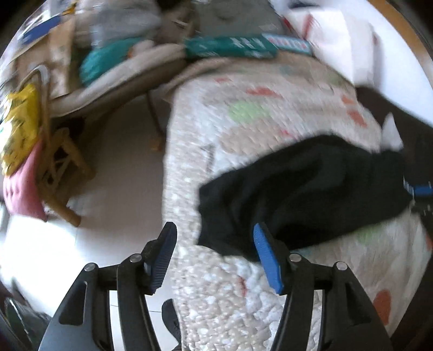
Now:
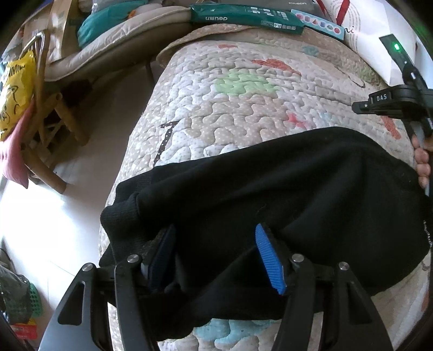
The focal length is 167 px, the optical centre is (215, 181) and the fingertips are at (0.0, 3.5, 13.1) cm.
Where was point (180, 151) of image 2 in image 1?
[223, 163]
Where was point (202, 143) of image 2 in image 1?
[237, 157]
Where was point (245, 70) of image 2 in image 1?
[243, 100]
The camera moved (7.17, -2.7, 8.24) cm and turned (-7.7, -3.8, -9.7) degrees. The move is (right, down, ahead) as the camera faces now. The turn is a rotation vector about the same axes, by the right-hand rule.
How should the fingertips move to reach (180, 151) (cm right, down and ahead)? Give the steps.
Same point in image 1: (223, 163)
Lens distortion: small
Corrected for the turn = (223, 163) rotated by (7.7, 3.8, 9.7) degrees = (239, 142)
Shift in x = 239 − 180 = 59 px
Pixels from centre = 239 − 215 = 24 px
Depth = (focal length × move right − pixels from centre × move ahead) ÷ shift = (167 × 7.17 − 24 × 8.24) ÷ 59 = (1197.39 − 197.76) ÷ 59 = 999.63 ÷ 59 = 16.9 cm
Right of the camera ≈ -3.7 cm
Down from the camera ≈ -3.1 cm
From the fingertips = (right, down, depth) − fingertips = (-3.7, -3.1, 16.9) − (0.0, 3.5, 13.1) = (-3.7, -6.6, 3.8) cm
Between the fingers? no
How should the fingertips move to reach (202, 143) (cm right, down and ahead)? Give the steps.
Same point in image 1: (237, 157)
Lens distortion: small
Corrected for the turn = (237, 157) rotated by (7.7, 3.8, 9.7) degrees = (255, 138)
Shift in x = 255 − 202 = 53 px
Pixels from centre = 255 − 215 = 40 px
Depth = (focal length × move right − pixels from centre × move ahead) ÷ shift = (167 × 7.17 − 40 × 8.24) ÷ 53 = (1197.39 − 329.6) ÷ 53 = 867.79 ÷ 53 = 16.4 cm
Right of the camera = (x − centre x) × depth ÷ focal length = (202 − 215) × 16.4 ÷ 167 = -1.3 cm
Down from the camera = (y − centre y) × depth ÷ focal length = (143 − 181) × 16.4 ÷ 167 = -3.7 cm
From the fingertips = (right, down, depth) − fingertips = (-1.3, -3.7, 16.4) − (0.0, 3.5, 13.1) = (-1.3, -7.2, 3.3) cm
Between the fingers? no
